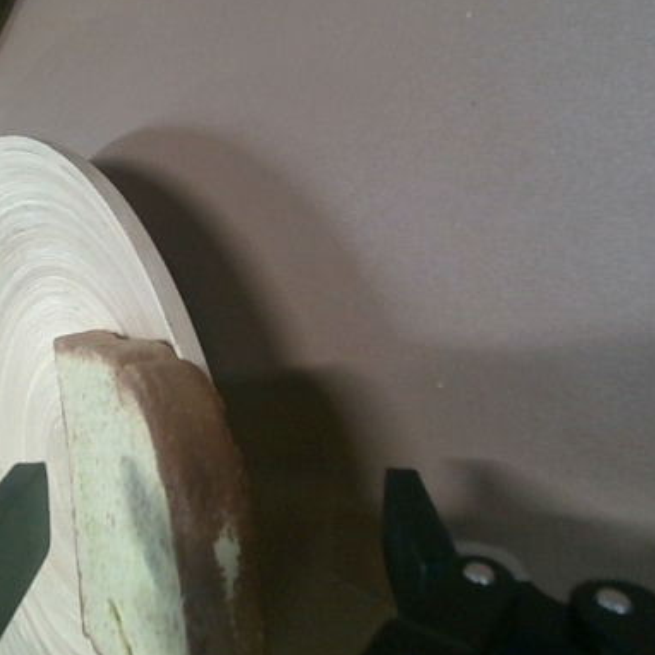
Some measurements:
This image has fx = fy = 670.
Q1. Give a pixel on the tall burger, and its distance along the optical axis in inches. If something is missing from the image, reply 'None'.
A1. None

Q2. Point to a bread slice, then give the depth in inches. If something is missing from the image, reply 'None'.
A2. (x=150, y=498), 6.0 inches

